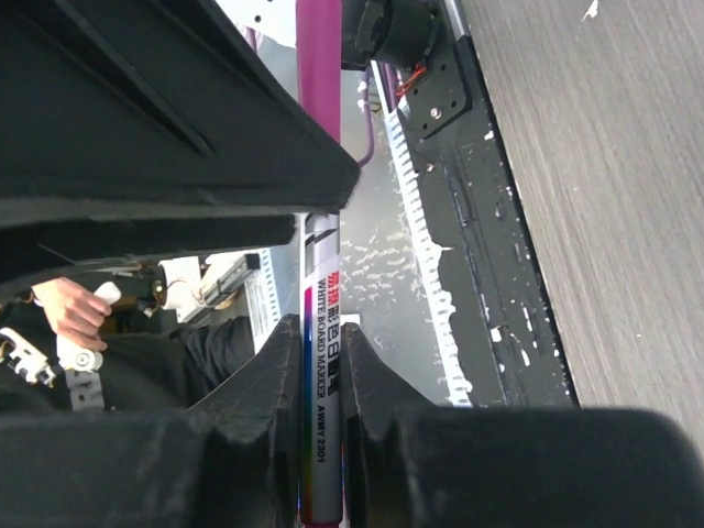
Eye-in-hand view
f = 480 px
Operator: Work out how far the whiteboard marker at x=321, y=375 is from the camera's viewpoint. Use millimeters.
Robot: around 115 millimeters
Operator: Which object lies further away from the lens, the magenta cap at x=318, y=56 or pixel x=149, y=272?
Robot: pixel x=149, y=272
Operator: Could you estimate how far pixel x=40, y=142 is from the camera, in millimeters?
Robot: around 83 millimeters
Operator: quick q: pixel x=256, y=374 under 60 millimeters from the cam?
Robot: no
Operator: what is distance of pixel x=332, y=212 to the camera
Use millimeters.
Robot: around 116 millimeters
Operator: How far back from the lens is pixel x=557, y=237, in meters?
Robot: around 0.382 meters
